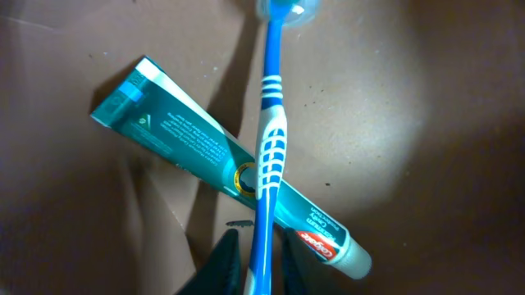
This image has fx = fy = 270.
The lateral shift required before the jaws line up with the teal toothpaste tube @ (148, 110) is 0.049 m left.
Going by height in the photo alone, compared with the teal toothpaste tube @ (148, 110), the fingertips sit lower.
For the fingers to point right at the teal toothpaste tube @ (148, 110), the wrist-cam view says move up.
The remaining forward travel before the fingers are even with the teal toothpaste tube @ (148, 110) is 0.040 m.
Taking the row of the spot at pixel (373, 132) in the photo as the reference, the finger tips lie below it.
